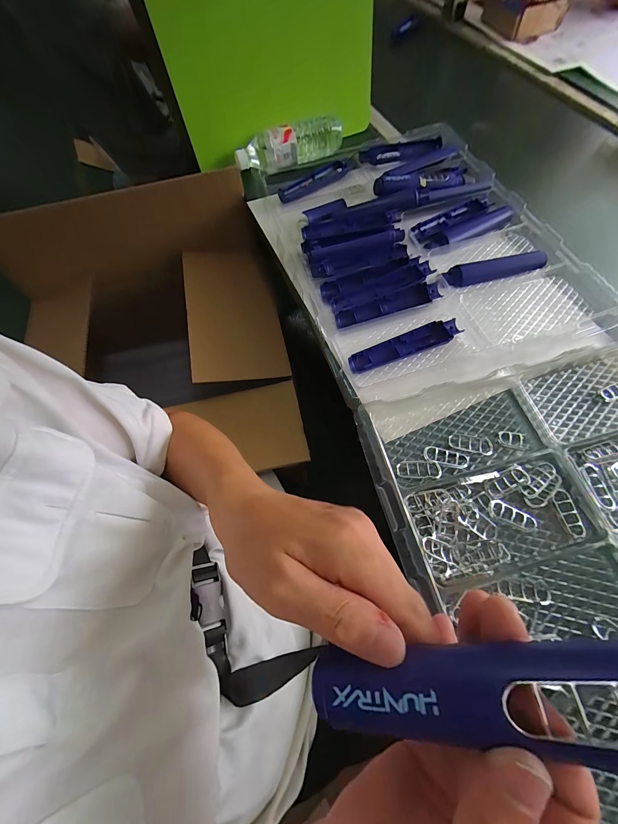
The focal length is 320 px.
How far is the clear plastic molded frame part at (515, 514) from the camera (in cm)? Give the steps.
Opposite edges: (488, 505), (537, 528)
Physical size ≈ 6.2 cm
Size in the image = √((537 − 488)² + (528 − 505)²) = 54 px
Distance = focal length × physical size ÷ size in the image = 320 × 6.2 ÷ 54 = 36.7 cm
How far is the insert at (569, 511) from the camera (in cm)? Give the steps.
Opposite edges: (556, 491), (582, 539)
Physical size ≈ 6.2 cm
Size in the image = √((582 − 556)² + (539 − 491)²) = 55 px
Distance = focal length × physical size ÷ size in the image = 320 × 6.2 ÷ 55 = 36.1 cm
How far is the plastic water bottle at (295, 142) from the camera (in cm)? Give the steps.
Opposite edges: (235, 161), (342, 131)
Physical size ≈ 24.1 cm
Size in the image = √((342 − 235)² + (161 − 131)²) = 111 px
Distance = focal length × physical size ÷ size in the image = 320 × 24.1 ÷ 111 = 69.5 cm
